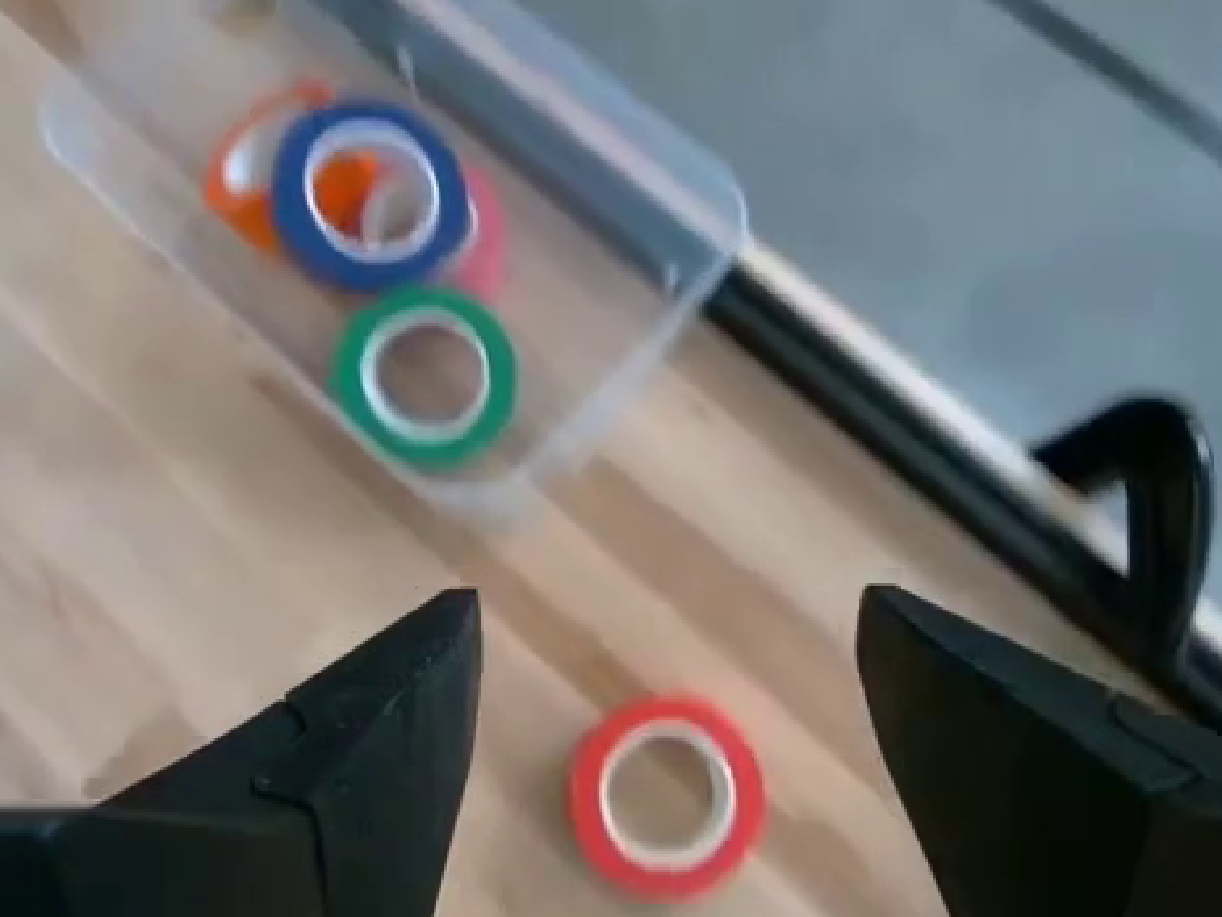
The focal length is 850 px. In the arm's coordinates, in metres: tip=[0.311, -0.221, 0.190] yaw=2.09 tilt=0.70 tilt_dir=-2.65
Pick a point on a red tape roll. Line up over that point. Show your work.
Red tape roll: at (666, 789)
Spot straight below the gripper: (621, 715)
Gap right in the picture ~ 0.015 m
Gap up in the picture ~ -0.022 m
Picture right, in the arm's axes = (cos(yaw), sin(yaw)) = (cos(2.09), sin(2.09)) = (-0.496, 0.868)
Picture up, in the arm's axes = (-sin(yaw), cos(yaw)) = (-0.868, -0.496)
Move = gap right * picture right + gap up * picture up = 0.015 * (-0.496, 0.868) + (-0.022) * (-0.868, -0.496) = (0.012, 0.024) m
New position = tip + move = (0.311, -0.221) + (0.012, 0.024) = (0.323, -0.197) m
Distance to move = sqrt(0.012**2 + 0.024**2) = 0.027 m
Lined up before the move (within 0.02 m)? 0.027 >= 0.02, so no
